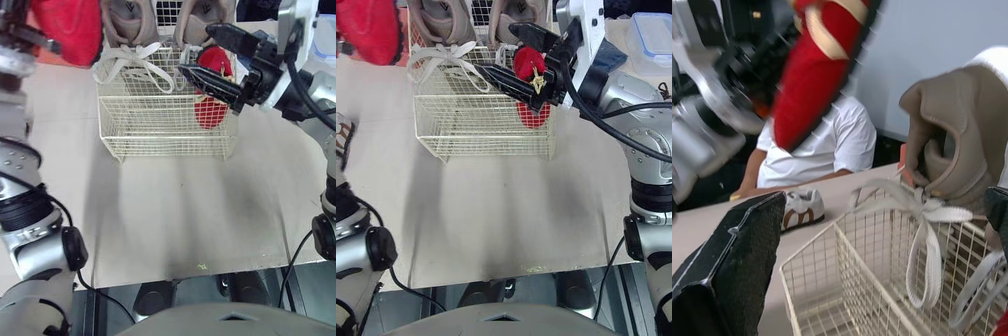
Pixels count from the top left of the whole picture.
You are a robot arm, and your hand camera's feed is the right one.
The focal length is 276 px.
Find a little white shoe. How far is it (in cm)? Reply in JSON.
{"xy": [804, 207], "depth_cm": 52.1}
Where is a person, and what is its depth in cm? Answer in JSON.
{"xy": [849, 142], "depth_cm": 93.4}
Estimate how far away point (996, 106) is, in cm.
20.5
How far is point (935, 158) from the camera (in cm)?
22.8
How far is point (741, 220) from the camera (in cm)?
7.0
